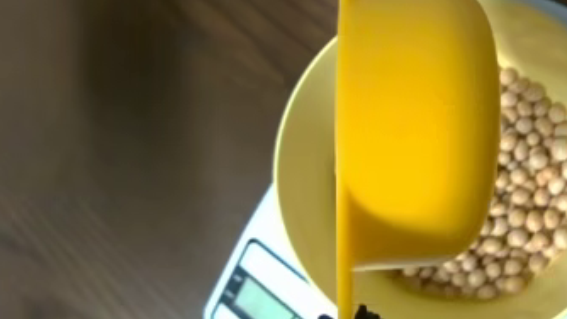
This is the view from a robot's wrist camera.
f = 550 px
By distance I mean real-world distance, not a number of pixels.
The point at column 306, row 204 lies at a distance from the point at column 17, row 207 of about 27.2 centimetres.
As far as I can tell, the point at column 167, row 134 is 34.1 centimetres from the camera.
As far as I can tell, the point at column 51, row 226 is 38.0 centimetres from the camera.
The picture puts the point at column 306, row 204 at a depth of 20.9 centimetres.
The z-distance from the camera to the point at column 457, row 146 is 9.5 centimetres.
